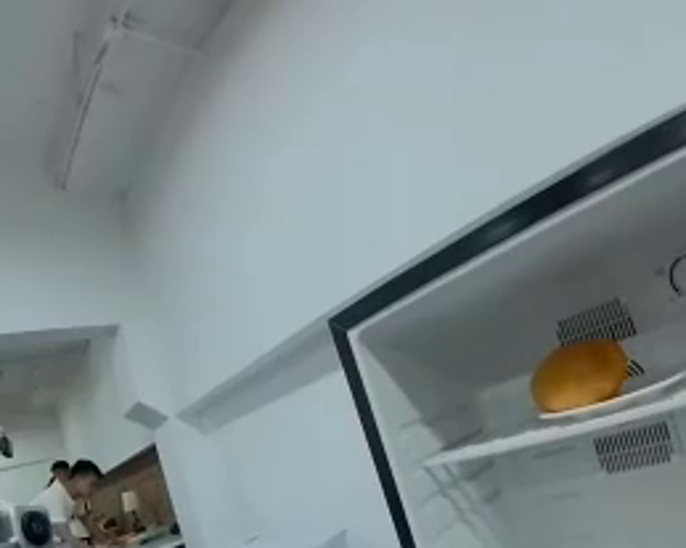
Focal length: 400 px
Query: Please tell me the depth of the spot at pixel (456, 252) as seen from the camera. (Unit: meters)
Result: 0.333 m.
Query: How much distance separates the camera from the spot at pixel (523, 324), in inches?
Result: 19.2 in.
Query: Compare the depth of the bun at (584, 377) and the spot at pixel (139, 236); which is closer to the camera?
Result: The bun at (584, 377).
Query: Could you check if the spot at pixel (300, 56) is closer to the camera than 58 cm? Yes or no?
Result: No.
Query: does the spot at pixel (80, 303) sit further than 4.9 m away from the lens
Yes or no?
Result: No.
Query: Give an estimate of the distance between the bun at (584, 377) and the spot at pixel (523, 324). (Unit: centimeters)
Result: 16.9 cm.
